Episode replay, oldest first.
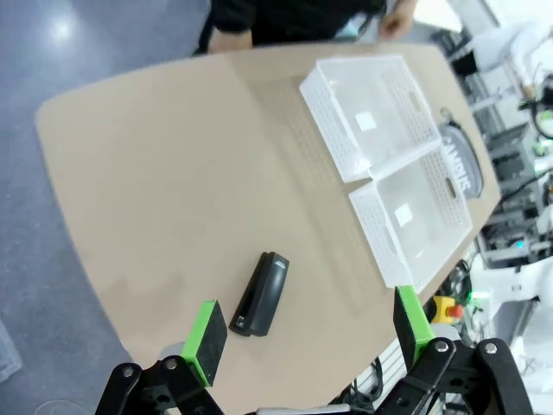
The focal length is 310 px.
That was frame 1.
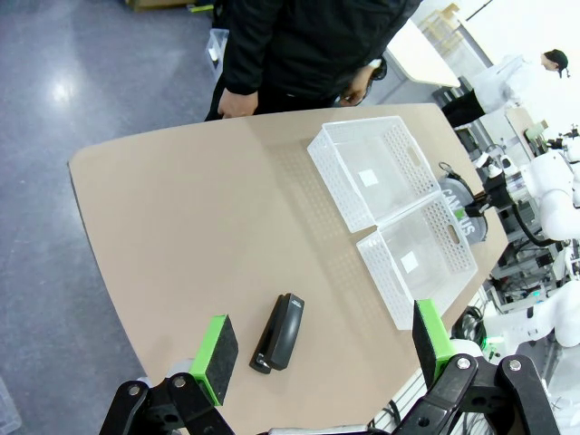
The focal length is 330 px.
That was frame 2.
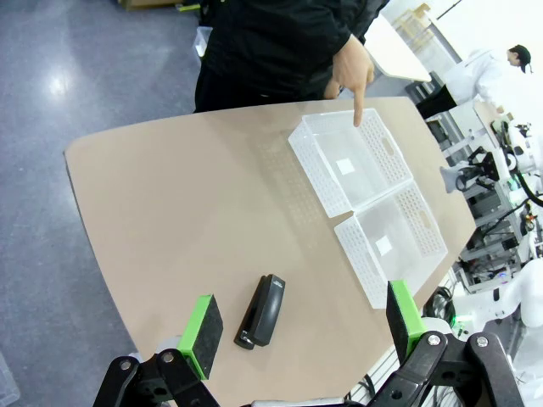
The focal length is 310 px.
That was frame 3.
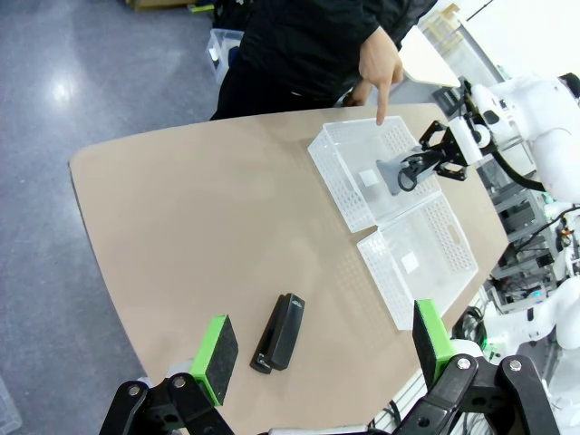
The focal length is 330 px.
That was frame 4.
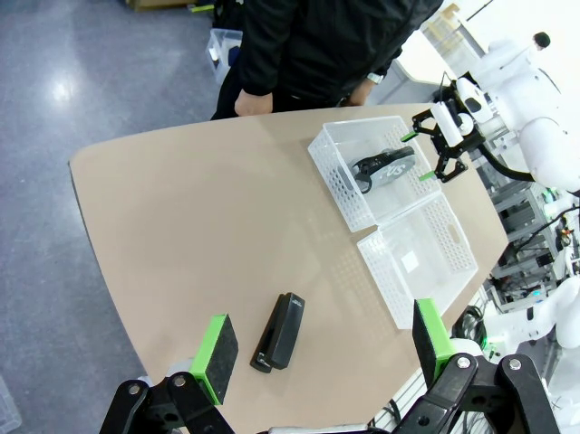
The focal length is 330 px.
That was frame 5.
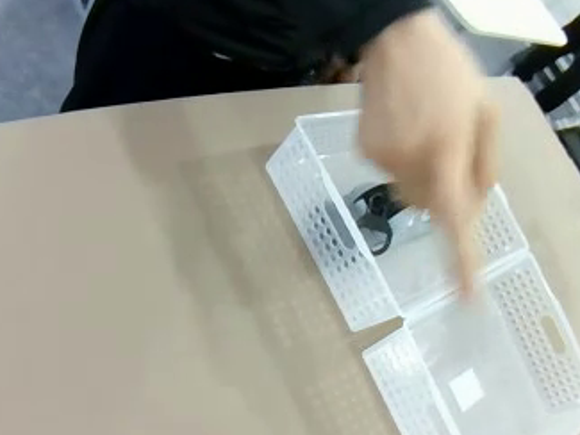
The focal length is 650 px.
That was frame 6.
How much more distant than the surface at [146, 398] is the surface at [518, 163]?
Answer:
The surface at [518, 163] sits 0.557 m further back.
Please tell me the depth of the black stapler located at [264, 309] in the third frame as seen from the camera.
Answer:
Around 0.425 m.
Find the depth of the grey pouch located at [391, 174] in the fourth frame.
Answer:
0.556 m from the camera.
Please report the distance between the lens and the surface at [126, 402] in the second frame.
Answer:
I'd estimate 0.080 m.
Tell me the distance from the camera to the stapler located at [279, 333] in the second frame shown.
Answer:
0.422 m or so.
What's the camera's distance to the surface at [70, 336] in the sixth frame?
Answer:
Estimated at 0.455 m.
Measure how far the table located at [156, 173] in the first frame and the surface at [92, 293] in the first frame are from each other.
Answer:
Roughly 0.934 m in a straight line.
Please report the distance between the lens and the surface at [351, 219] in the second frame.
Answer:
Approximately 0.616 m.
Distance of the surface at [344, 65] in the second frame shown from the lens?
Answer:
I'd estimate 0.689 m.
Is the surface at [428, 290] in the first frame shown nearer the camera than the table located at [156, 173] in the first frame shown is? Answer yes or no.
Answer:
no
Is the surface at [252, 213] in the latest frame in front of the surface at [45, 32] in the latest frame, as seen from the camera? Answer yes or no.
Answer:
yes
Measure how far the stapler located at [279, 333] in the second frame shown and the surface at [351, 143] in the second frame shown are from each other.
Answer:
Just about 0.469 m.
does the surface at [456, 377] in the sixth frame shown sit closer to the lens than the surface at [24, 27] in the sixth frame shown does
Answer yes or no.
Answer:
yes
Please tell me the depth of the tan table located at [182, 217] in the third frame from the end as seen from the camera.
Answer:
The camera is 0.463 m from the tan table located at [182, 217] in the third frame from the end.
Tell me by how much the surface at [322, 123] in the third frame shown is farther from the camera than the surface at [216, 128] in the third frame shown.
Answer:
0.100 m behind.
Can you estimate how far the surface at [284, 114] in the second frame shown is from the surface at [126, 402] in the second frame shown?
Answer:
The distance is about 0.633 m.
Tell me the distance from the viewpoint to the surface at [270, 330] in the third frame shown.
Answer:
0.413 m from the camera.
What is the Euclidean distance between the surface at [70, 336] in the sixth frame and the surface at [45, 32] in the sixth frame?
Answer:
That's roughly 1.539 m.
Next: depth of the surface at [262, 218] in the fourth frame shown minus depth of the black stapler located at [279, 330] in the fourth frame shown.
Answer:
Around 0.105 m, I think.
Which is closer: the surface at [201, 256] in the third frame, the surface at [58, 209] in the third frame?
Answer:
The surface at [201, 256] in the third frame is the nearer one.
